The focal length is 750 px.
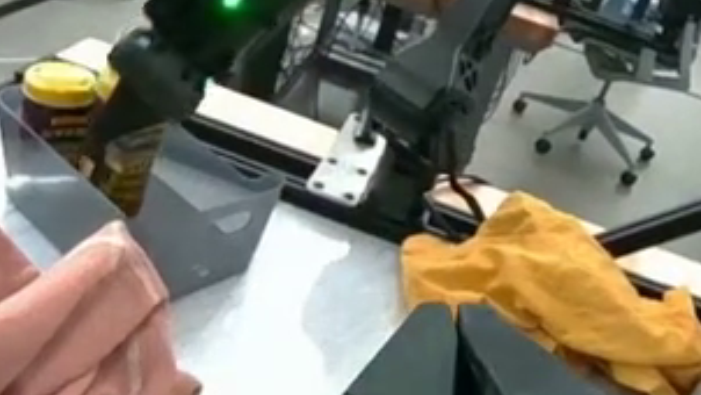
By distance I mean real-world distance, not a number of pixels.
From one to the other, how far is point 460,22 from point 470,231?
201mm

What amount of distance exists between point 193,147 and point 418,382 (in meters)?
0.623

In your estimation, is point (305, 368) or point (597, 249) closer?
point (305, 368)

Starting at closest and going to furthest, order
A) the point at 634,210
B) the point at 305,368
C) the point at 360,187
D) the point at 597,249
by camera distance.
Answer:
the point at 305,368
the point at 597,249
the point at 360,187
the point at 634,210

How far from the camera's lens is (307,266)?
0.632 metres

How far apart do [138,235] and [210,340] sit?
0.093 meters

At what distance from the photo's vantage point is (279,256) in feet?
2.082

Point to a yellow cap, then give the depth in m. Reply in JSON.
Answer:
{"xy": [59, 87], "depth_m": 0.543}

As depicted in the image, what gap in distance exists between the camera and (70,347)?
0.385 metres

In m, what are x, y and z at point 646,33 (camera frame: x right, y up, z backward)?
(0.720, 0.397, -1.791)

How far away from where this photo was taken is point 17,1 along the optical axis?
3170mm

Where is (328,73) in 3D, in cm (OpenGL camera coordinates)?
(-7.6, 45.0, -274.6)

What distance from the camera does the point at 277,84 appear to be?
2.480m

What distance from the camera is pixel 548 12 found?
1.743m

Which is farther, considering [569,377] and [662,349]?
[662,349]

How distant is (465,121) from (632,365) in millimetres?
240

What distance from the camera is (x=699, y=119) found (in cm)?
413.2

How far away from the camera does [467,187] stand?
2.684ft
